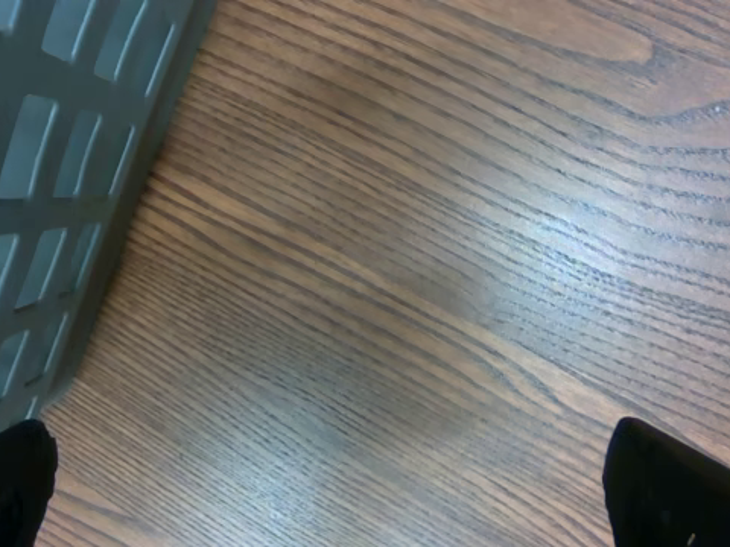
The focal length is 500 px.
Q: side-to-side offset of the grey basket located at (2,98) from fingertips
A: 3.1in to the left
Q: I need the approach-axis distance from the fingertips to the grey basket.
A: approximately 2.3in
Q: Identify whether the end effector should move up or down in the wrist image to point at the grey basket.
A: up
